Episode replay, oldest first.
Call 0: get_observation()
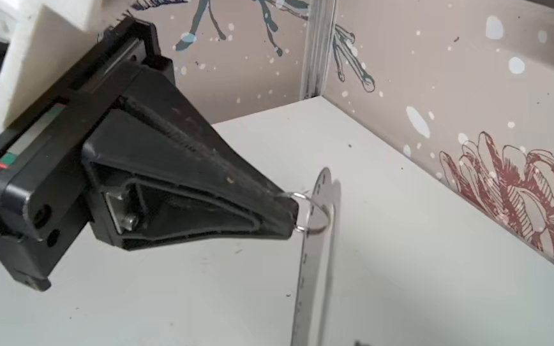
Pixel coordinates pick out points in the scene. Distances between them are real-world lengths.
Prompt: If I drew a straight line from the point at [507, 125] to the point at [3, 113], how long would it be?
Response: Looks like 667 mm.

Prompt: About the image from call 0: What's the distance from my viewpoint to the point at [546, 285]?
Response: It's 569 mm away.

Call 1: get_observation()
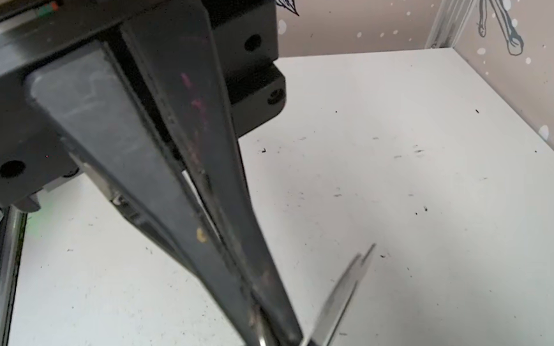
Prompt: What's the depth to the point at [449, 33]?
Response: I'd say 841 mm.

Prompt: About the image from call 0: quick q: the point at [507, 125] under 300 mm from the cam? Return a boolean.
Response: false

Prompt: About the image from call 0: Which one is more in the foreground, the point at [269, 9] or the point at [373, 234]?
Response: Should be the point at [373, 234].

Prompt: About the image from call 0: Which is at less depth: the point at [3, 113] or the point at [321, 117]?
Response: The point at [3, 113], I think.

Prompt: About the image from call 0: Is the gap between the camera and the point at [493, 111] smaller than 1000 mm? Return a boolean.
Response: true

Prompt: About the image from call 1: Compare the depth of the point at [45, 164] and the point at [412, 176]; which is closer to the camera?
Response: The point at [45, 164] is closer.

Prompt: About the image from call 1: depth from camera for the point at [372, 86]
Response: Roughly 690 mm from the viewpoint.

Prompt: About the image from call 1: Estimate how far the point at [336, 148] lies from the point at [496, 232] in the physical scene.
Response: The distance is about 217 mm.

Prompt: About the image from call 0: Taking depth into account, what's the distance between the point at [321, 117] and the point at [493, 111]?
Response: Looks like 315 mm.

